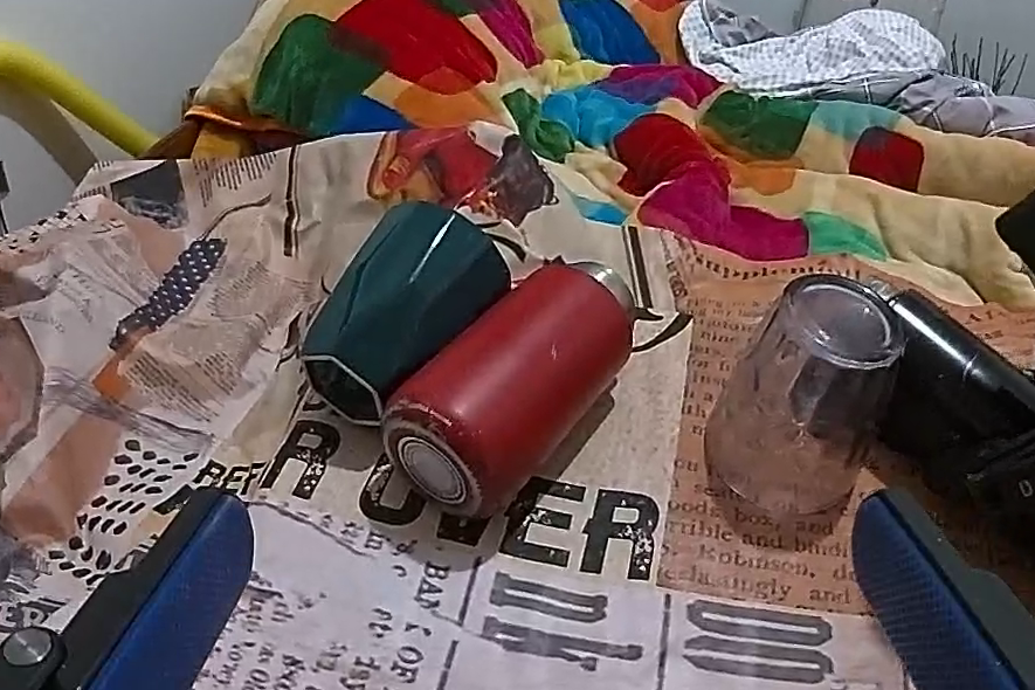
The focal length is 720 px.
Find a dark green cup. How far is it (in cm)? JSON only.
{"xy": [400, 310], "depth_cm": 28.6}
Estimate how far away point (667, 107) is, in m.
0.764
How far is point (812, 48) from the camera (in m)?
0.986
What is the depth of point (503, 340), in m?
0.277
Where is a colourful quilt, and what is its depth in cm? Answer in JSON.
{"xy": [611, 76], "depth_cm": 87.5}
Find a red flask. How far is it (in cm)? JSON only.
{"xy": [517, 380], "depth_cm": 26.7}
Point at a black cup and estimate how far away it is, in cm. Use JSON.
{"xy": [961, 380], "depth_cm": 27.7}
